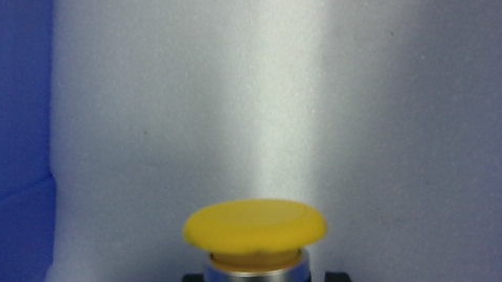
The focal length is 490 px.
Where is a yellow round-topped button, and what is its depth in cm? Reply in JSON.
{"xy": [246, 233], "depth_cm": 14.3}
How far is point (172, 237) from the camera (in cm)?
17.9
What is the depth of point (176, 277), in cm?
18.0
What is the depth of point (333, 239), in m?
0.179
